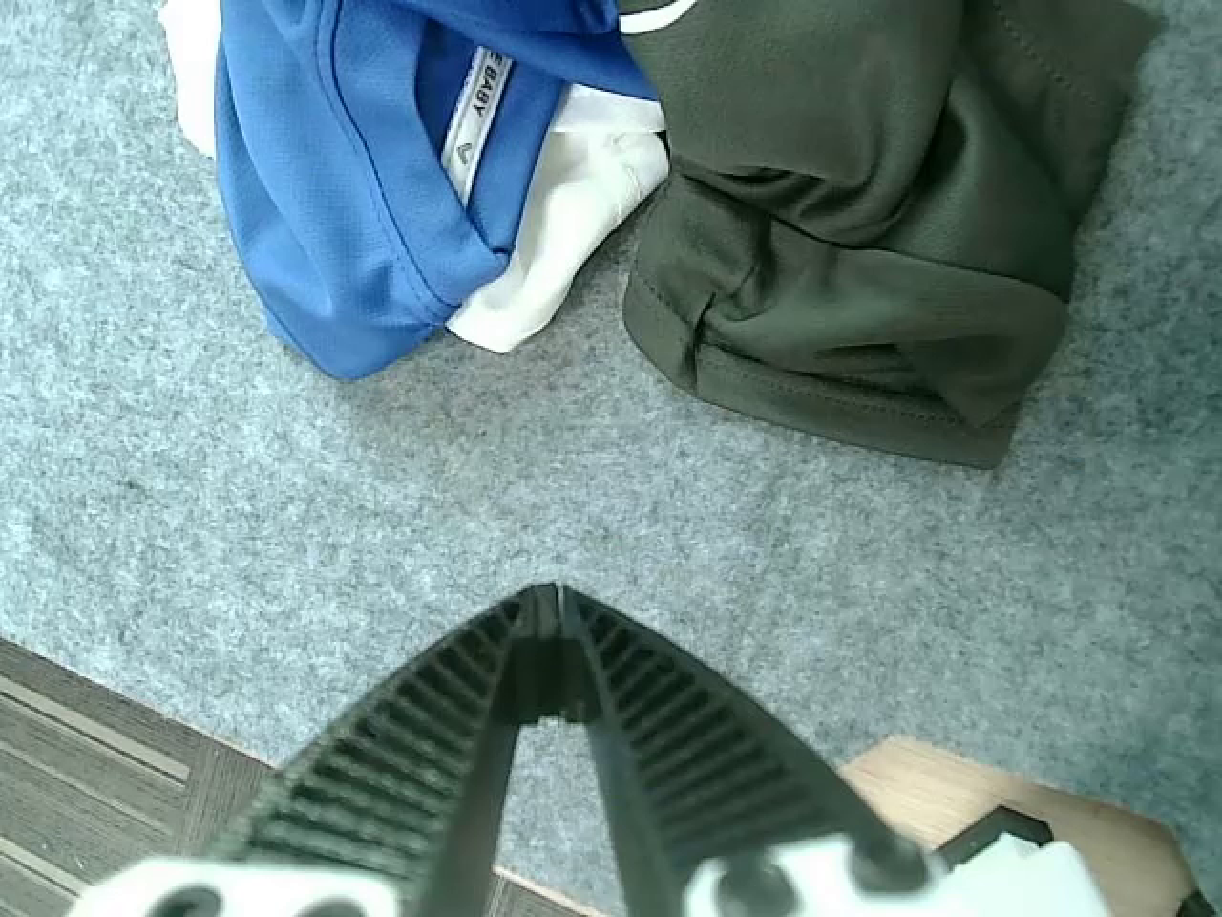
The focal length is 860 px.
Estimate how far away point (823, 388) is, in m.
0.23
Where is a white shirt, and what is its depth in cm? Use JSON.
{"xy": [556, 213], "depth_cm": 23.4}
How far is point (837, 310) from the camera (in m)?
0.21
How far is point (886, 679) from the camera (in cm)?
24.2
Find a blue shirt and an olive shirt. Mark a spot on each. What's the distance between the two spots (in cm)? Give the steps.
Blue shirt: pixel (354, 172), depth ≈ 22.1 cm
Olive shirt: pixel (860, 213), depth ≈ 21.0 cm
Gap in the image plane ≈ 12.7 cm
Depth gap = 22.1 - 21.0 = 1.1 cm
Distance = sqrt(gap in the image plane^2 + depth gap^2) = sqrt(12.7^2 + 1.1^2) = 12.7 cm
